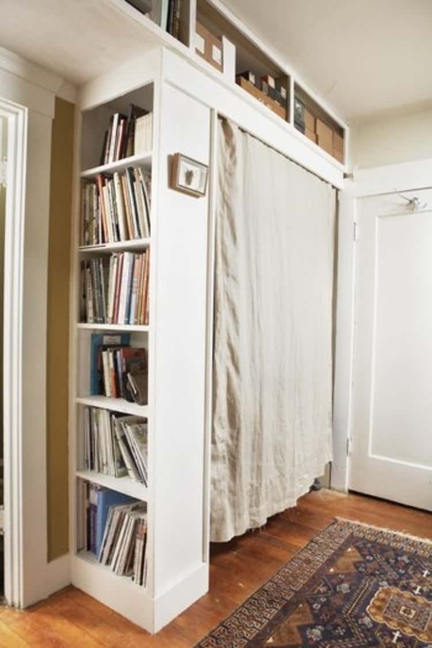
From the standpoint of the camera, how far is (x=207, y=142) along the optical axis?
6.02 feet

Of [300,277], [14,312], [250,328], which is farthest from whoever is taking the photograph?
[300,277]

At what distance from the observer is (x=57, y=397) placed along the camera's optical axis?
1.87 m

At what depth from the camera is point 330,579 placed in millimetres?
1959

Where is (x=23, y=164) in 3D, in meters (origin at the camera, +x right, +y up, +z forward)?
(-0.75, 0.62, 1.70)

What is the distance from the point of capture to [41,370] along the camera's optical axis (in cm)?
179

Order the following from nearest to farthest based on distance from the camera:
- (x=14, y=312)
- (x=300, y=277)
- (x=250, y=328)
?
(x=14, y=312) → (x=250, y=328) → (x=300, y=277)

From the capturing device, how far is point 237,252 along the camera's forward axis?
79.7 inches

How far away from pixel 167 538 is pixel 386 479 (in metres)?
1.73

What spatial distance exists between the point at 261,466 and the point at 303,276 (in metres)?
1.10

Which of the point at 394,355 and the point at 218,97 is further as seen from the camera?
the point at 394,355

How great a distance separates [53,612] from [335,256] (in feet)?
8.23

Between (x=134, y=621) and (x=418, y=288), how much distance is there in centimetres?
230

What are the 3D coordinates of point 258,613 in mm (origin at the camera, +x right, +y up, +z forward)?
(168, -1132, 1722)

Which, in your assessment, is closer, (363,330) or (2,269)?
(2,269)

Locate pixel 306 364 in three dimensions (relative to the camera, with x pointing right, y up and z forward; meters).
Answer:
(0.54, -0.24, 2.60)

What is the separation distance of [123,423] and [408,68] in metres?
2.28

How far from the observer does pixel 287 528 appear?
2459 mm

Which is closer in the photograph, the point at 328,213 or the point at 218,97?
the point at 218,97

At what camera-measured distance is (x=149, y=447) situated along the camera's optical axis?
64.2 inches

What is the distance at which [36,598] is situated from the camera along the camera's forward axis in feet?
5.82

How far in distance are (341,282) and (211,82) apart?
160cm

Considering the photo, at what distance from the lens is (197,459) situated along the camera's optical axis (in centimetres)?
183
